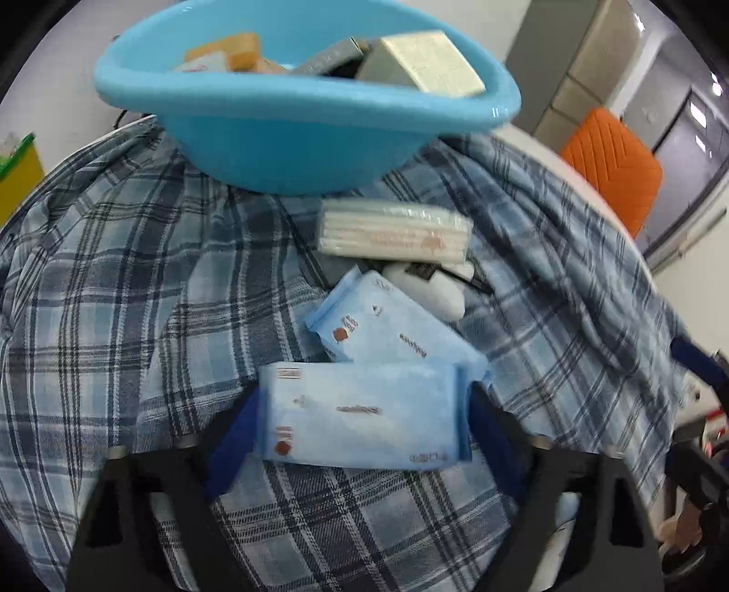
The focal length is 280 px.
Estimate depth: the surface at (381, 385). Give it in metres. 0.103m
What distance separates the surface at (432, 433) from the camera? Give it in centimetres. 9.4cm
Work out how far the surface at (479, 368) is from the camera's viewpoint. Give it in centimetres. 12.1cm
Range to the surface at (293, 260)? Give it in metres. 0.148m
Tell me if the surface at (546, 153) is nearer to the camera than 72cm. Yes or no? Yes
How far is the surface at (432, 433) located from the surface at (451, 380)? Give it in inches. 0.9in
